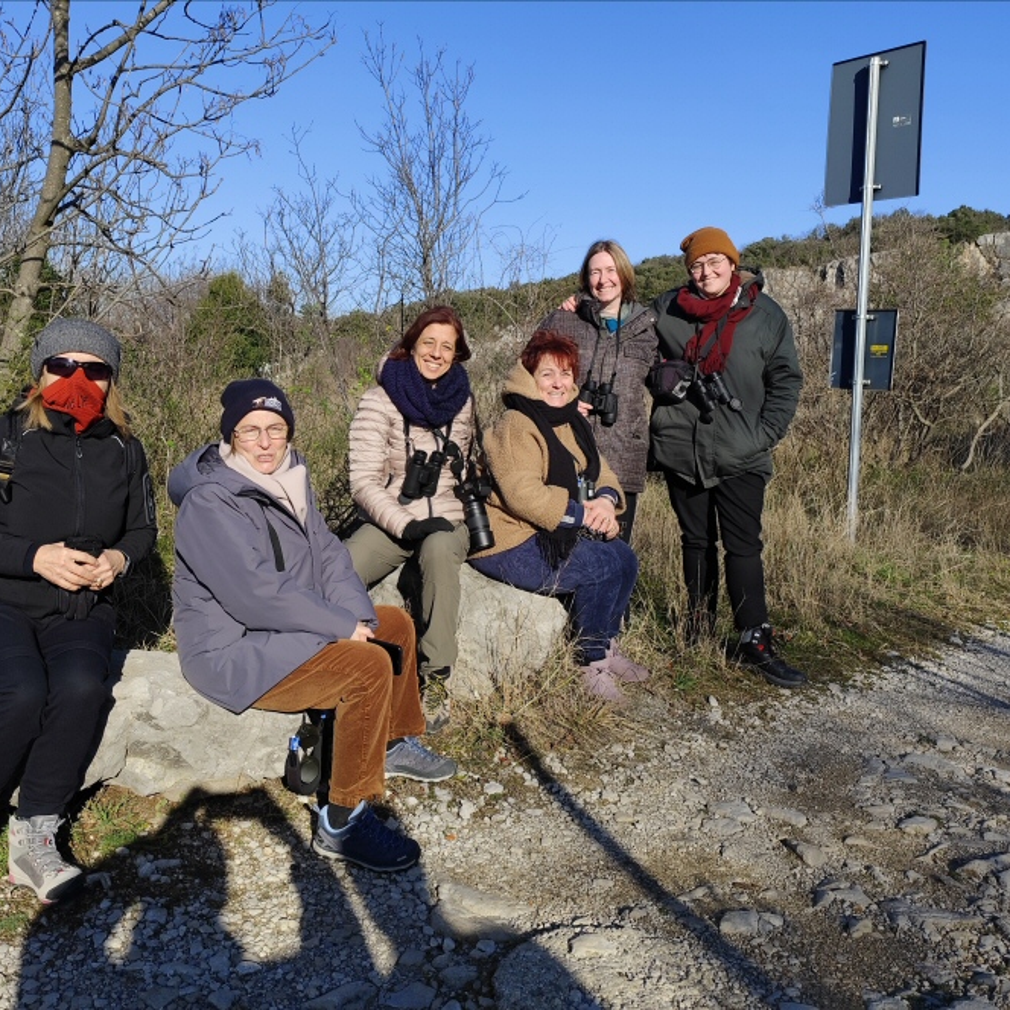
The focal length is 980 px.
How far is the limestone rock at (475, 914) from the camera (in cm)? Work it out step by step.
Endpoints: (438, 899), (528, 925)
Real size ≈ 26.6 cm
Size in the image = sqrt((528 - 438)^2 + (925 - 899)^2) = 94 px
Distance = focal length * real size / size in the image = 980 * 26.6 / 94 = 277.3 cm
